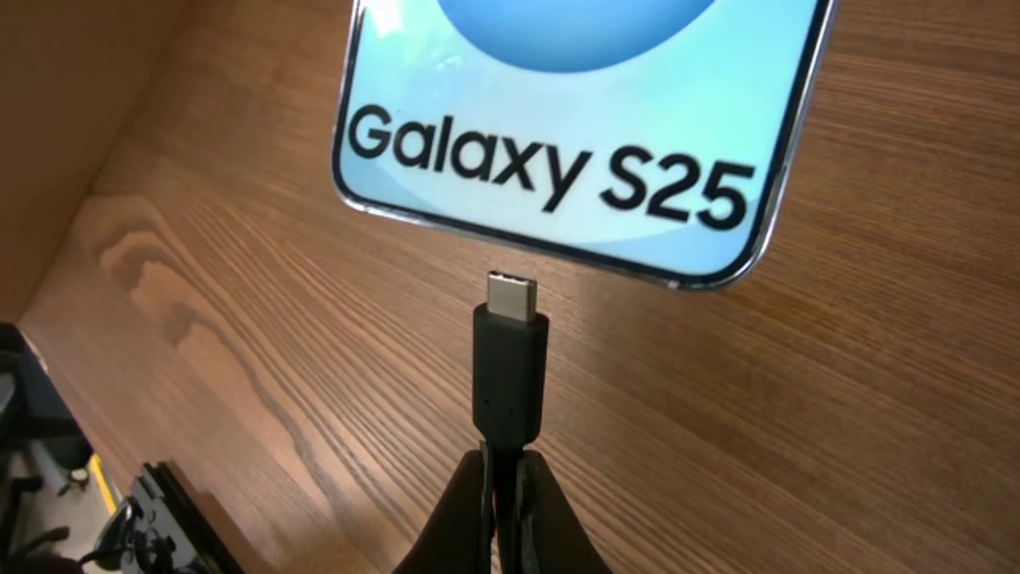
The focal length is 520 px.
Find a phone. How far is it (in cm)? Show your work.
Pixel: (571, 128)
Edge pixels: (335, 144), (794, 144)
Span in pixels = 794 - 335 = 459 px
Actual span: about 7.1 cm
Distance = focal length * actual span / span in pixels = 520 * 7.1 / 459 = 8.0 cm
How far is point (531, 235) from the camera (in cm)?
7.7
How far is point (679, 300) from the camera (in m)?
0.30
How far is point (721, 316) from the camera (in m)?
0.29
